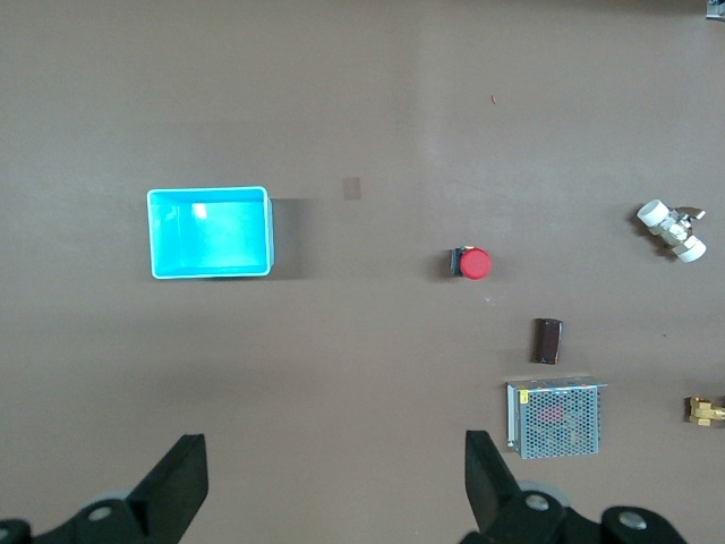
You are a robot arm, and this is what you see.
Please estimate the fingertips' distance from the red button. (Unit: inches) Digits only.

16.1

